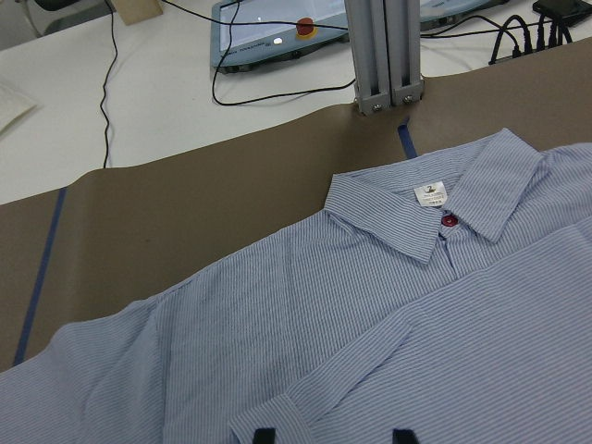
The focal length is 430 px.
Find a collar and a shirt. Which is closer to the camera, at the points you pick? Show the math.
Collar: pixel (496, 166), depth ~ 38.3 cm
Shirt: pixel (161, 370), depth ~ 34.8 cm
Depths: 34.8 < 38.3
Answer: shirt
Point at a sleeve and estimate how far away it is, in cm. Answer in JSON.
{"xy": [91, 388], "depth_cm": 35.3}
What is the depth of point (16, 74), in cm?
96.3
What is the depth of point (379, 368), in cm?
31.0
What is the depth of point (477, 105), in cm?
43.5
